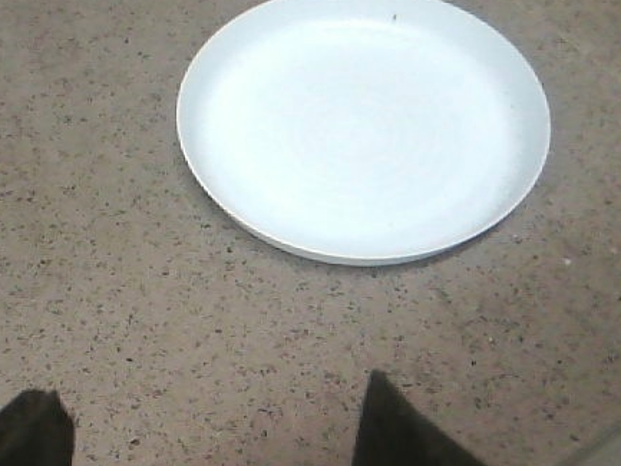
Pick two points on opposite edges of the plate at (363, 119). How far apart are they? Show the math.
True size: about 18.2 cm
Edges: (177, 126), (550, 126)
Size in the image = 550 - 177 = 373 px
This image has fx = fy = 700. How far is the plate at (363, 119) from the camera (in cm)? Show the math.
Distance from the camera = focal length * true size / size in the image = 700 * 18.2 / 373 = 34.2 cm
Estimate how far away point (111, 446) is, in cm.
29.1
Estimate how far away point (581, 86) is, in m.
0.380
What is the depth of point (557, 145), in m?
0.360
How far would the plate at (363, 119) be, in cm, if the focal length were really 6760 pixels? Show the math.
Distance from the camera = focal length * true size / size in the image = 6760 * 18.2 / 373 = 329.8 cm
